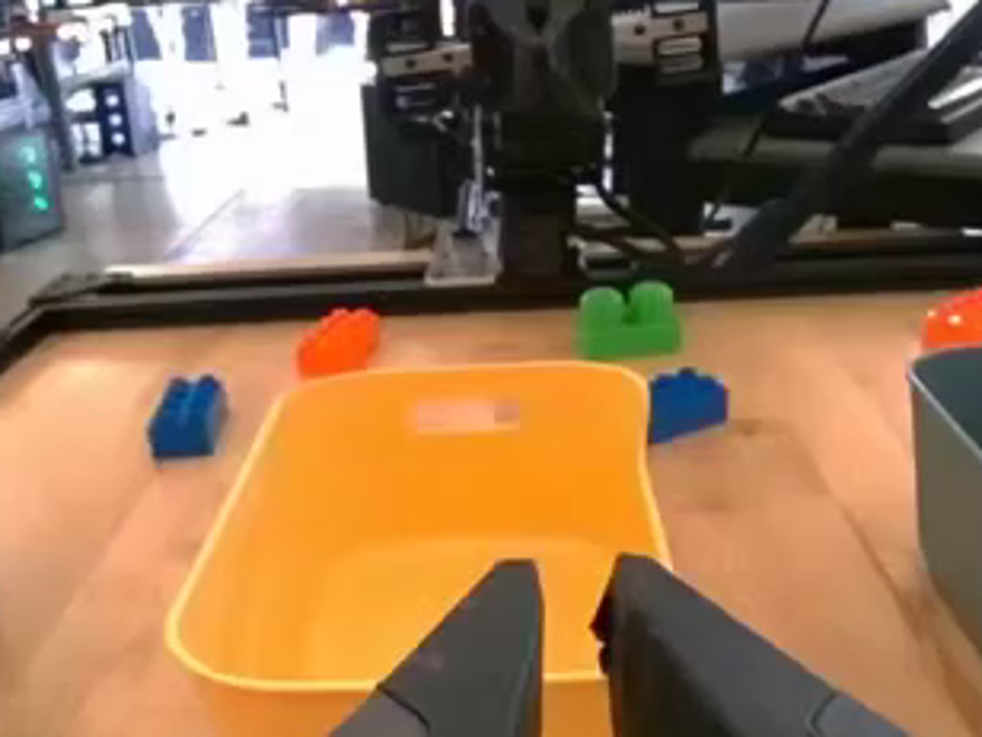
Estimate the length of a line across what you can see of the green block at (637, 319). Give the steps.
Actual size ≈ 6.1 cm
Opposite edges: (579, 325), (677, 316)
Size in the image = sqrt((677 - 579)^2 + (325 - 316)^2) = 98 px
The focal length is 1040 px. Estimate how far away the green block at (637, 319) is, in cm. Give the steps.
Depth = focal length * actual size / size in the image = 1040 * 6.1 / 98 = 64.7 cm
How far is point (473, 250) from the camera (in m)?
0.81
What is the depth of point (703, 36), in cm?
54.4
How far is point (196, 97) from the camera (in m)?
5.56
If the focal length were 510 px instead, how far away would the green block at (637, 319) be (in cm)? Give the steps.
Depth = focal length * actual size / size in the image = 510 * 6.1 / 98 = 31.7 cm
